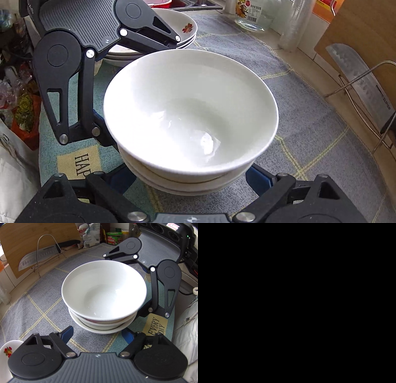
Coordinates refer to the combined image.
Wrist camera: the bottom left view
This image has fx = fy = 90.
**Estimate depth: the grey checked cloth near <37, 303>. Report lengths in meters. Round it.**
0.21 m

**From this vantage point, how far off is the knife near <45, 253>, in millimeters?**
265 mm

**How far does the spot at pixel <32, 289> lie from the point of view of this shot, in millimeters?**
248 mm

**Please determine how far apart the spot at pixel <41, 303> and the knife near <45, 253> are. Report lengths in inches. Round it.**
8 in

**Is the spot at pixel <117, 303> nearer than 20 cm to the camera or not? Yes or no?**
yes

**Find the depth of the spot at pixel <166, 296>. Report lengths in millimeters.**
103 mm

